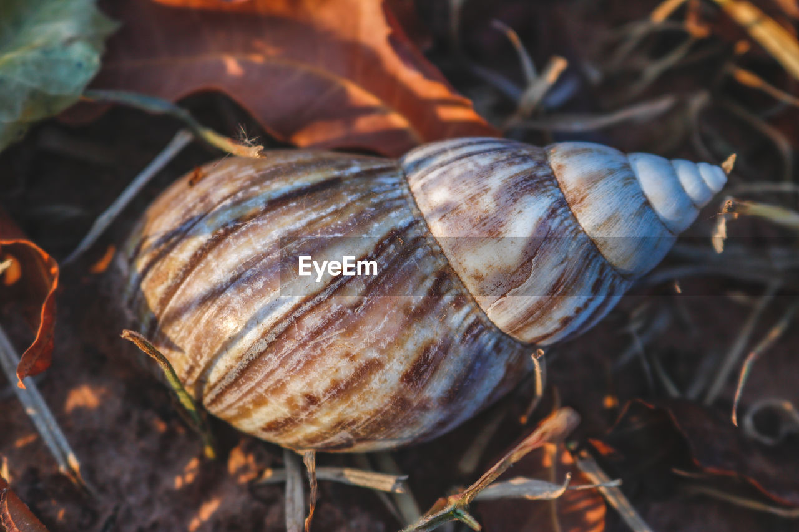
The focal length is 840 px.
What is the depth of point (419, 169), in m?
0.115
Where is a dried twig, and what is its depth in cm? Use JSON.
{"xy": [176, 114], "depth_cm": 12.7}
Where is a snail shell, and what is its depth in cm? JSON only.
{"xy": [424, 296], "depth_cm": 10.8}
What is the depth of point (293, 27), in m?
0.130
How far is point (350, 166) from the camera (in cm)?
11.6
